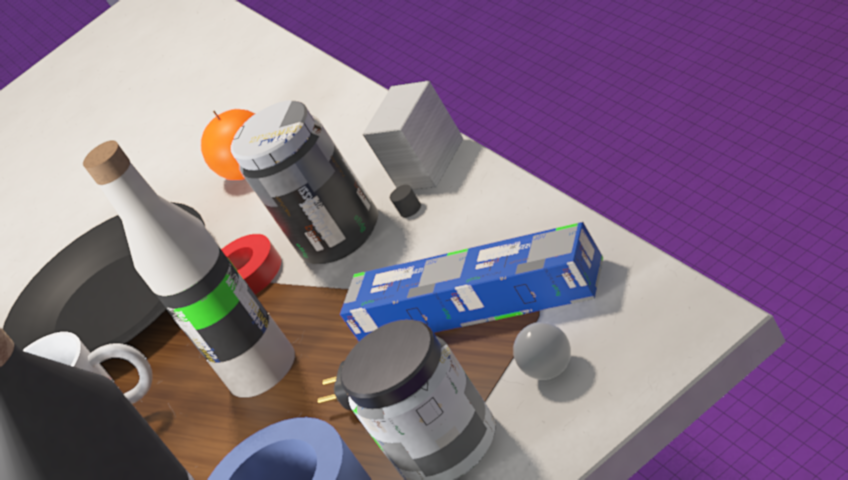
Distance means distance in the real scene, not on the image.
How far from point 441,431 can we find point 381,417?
0.136 feet

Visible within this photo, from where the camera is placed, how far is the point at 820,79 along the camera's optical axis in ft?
8.633

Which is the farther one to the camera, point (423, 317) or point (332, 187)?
point (332, 187)

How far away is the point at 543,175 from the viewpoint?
109.87 inches

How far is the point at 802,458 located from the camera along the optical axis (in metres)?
2.094

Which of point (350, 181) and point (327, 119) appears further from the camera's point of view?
point (327, 119)

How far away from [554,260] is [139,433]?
35.9 centimetres

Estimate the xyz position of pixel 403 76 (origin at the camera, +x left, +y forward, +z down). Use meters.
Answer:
(0.038, 3.244, -0.300)

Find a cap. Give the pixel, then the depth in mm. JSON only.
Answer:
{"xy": [405, 201], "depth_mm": 1455}

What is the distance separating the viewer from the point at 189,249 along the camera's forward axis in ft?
4.280

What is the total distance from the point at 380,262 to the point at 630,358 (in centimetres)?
29.7

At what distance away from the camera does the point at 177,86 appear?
6.113ft

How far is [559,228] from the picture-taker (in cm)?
128.4

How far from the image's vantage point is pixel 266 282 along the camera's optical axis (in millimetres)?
1487

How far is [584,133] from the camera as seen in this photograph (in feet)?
9.263

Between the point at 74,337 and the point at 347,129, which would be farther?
the point at 347,129

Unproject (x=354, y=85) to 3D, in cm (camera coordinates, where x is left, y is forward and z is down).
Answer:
(6.6, 167.9, -14.7)

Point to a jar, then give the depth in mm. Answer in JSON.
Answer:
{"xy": [417, 402], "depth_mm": 1150}

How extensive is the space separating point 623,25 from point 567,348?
73.54 inches
